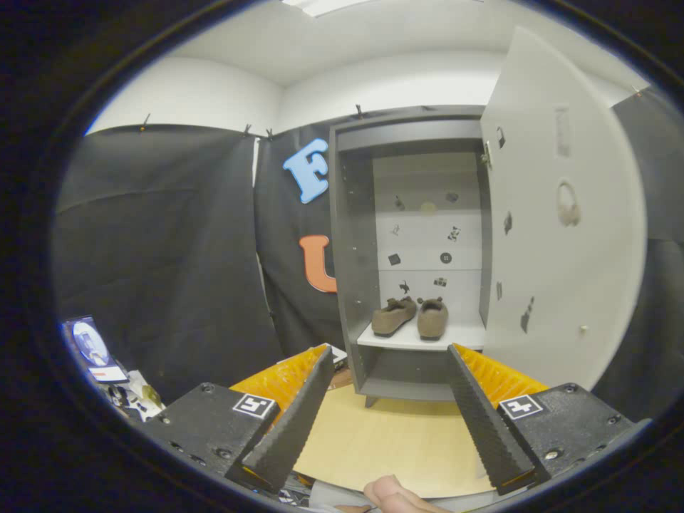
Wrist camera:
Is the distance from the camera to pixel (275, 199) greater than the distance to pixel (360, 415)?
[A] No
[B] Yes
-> B
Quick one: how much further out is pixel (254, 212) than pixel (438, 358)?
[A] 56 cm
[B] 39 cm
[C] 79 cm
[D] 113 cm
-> A
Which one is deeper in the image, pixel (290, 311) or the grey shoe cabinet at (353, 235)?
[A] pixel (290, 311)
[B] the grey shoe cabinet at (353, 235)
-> A
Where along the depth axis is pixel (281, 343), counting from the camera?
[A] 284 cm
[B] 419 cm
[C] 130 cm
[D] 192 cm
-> C
